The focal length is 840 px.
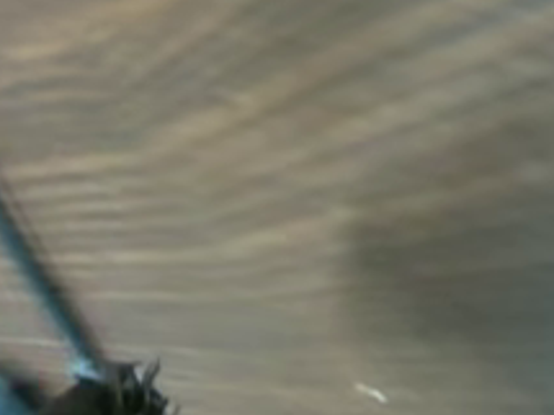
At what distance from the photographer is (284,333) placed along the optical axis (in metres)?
0.15

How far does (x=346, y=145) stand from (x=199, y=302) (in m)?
0.06

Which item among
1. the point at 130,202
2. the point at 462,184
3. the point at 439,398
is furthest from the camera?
the point at 130,202

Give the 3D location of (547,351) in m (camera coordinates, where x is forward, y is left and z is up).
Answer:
(0.108, -0.035, -0.019)

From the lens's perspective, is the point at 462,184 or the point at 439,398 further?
the point at 439,398

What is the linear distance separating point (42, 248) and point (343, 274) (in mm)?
91

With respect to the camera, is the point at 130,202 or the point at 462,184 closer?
the point at 462,184

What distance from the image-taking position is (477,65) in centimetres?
9.3

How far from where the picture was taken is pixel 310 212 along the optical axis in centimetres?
12.7

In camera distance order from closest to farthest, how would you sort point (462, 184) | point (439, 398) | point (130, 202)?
1. point (462, 184)
2. point (439, 398)
3. point (130, 202)

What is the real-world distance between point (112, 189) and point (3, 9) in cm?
3.8

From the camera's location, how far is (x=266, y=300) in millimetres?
147

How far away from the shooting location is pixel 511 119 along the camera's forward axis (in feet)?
0.31

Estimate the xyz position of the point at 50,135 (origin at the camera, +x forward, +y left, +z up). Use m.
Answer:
(0.170, 0.042, 0.014)

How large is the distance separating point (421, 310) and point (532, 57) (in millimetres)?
46

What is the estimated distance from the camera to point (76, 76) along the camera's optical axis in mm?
154

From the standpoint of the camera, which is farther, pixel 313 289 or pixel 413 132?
pixel 313 289

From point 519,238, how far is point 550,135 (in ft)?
0.05

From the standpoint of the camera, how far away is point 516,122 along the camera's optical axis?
93mm

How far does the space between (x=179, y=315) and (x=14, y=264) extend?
60 mm

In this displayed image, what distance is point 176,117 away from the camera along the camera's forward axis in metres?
0.14

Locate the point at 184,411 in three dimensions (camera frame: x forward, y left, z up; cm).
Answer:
(18.8, 1.8, -4.2)

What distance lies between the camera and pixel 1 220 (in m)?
0.20
